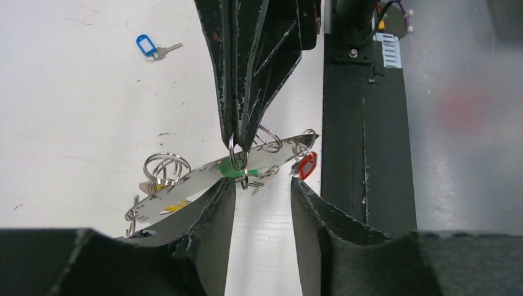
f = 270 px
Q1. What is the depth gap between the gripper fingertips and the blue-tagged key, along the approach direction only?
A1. 342 mm from the fingertips.

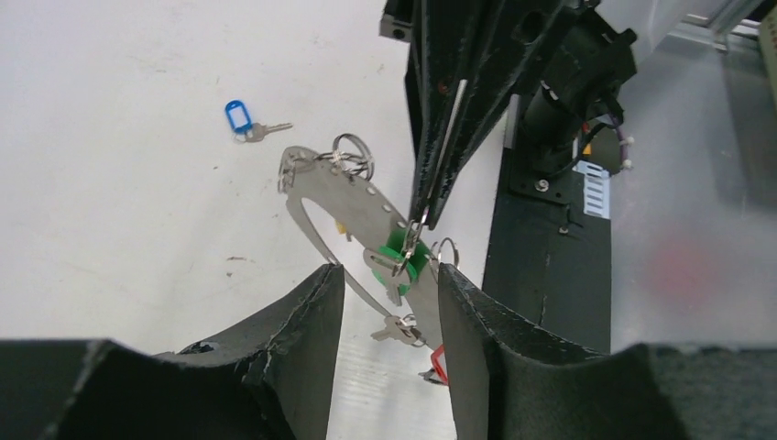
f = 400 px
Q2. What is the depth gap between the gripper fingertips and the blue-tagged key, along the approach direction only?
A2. 303 mm from the fingertips.

